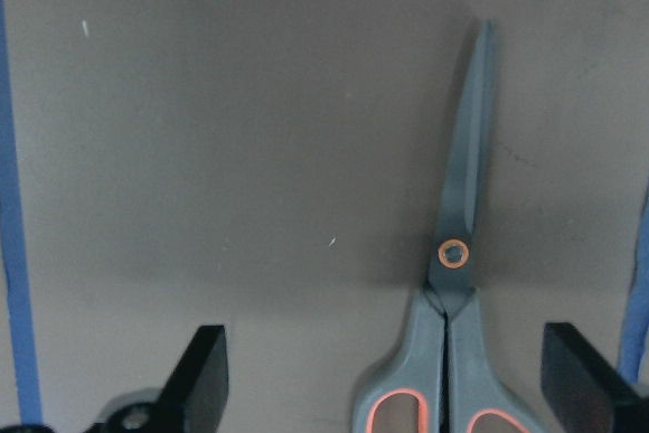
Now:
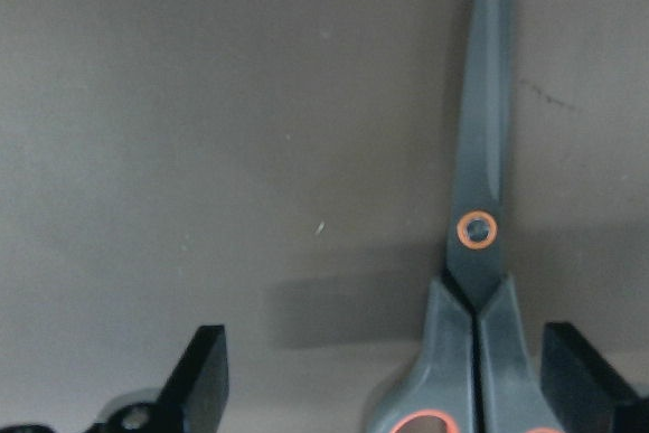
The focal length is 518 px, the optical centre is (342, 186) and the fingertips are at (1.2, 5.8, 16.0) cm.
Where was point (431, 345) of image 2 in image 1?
[411, 338]
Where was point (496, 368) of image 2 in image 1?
[460, 360]
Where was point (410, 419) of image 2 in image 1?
[390, 394]
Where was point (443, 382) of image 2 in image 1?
[419, 367]
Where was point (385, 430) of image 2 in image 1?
[370, 402]
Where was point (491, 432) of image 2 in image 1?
[453, 409]
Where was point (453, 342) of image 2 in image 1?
[428, 338]
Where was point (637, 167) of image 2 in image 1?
[580, 214]
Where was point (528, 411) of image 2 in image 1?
[483, 394]
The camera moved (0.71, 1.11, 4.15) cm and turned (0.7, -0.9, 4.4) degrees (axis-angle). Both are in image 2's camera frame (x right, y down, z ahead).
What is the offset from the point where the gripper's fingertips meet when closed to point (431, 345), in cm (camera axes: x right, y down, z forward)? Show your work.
Same point in image 1: (411, 338)
Lens distortion: small
Corrected for the turn = (411, 338) rotated by (-0.7, 0.9, -4.4) degrees = (431, 339)
Shift in y = 339 − 345 = -6 px, too small to triangulate
Depth by eye ≈ 14.6 cm
Right of the camera = (x − centre x) × depth ÷ focal length = (431 − 342) × 14.6 ÷ 518 = 2.5 cm
Down from the camera = (y − centre y) × depth ÷ focal length = (345 − 186) × 14.6 ÷ 518 = 4.5 cm
From the fingertips = (right, down, depth) − fingertips = (2.5, 4.5, 14.6) − (1.2, 5.8, 16.0) = (1.3, -1.3, -1.4) cm
Between the fingers? maybe
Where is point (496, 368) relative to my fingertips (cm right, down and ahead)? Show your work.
Same point in image 1: (460, 360)
Lens distortion: small
Corrected for the turn = (460, 360) rotated by (-0.7, 0.9, -4.4) degrees = (482, 358)
Shift in x = 482 − 496 = -14 px
Pixels from centre = 482 − 342 = 140 px
Depth = (focal length × move right − pixels from centre × move ahead) ÷ shift = (518 × 0.71 − 140 × 4.15) ÷ (-14) = (367.78 − 581) ÷ (-14) = -213.22 ÷ (-14) = 15.2 cm
Right of the camera = (x − centre x) × depth ÷ focal length = (496 − 342) × 15.2 ÷ 518 = 4.5 cm
Down from the camera = (y − centre y) × depth ÷ focal length = (368 − 186) × 15.2 ÷ 518 = 5.3 cm
From the fingertips = (right, down, depth) − fingertips = (4.5, 5.3, 15.2) − (1.2, 5.8, 16.0) = (3.3, -0.5, -0.8) cm
Between the fingers? maybe
